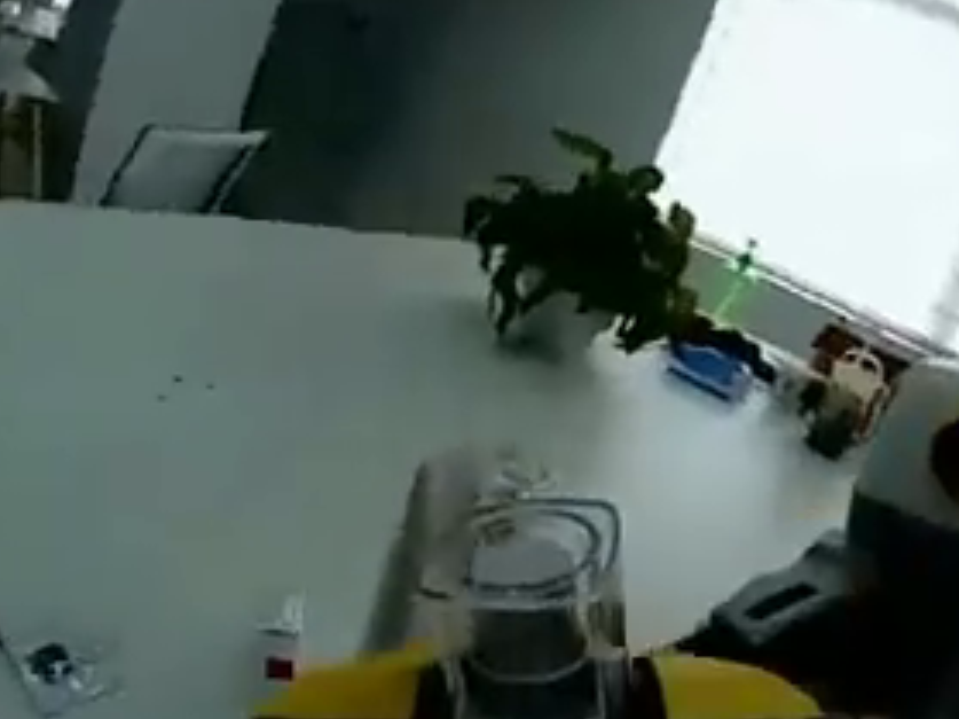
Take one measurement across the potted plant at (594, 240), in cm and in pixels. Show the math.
Real size ≈ 34.9 cm
Edge pixels: (472, 240), (689, 240)
Apparent size = 689 - 472 = 217 px
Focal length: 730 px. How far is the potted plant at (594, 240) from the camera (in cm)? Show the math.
Depth = focal length · real size / apparent size = 730 · 34.9 / 217 = 117.4 cm
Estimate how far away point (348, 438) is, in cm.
67.9
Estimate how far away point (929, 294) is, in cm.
219.3
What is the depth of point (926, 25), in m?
2.124
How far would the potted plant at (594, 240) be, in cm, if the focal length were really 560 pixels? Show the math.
Depth = focal length · real size / apparent size = 560 · 34.9 / 217 = 90.1 cm
